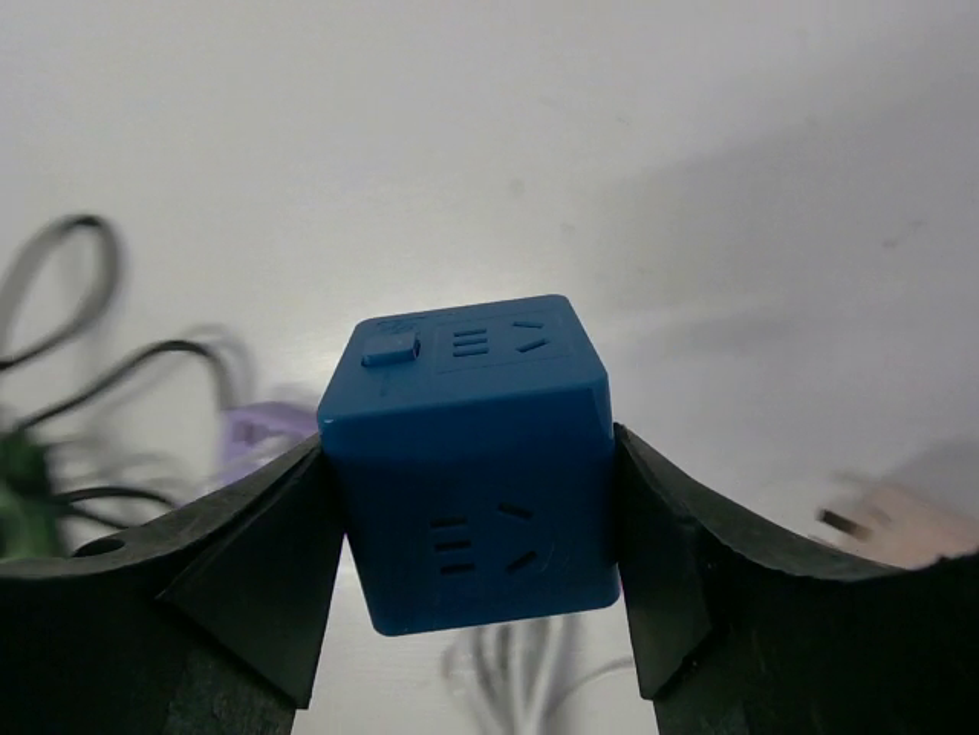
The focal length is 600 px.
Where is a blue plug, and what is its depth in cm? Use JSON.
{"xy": [467, 437], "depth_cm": 11.9}
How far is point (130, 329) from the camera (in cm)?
39.6
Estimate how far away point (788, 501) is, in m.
0.283
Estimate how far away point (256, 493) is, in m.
0.098
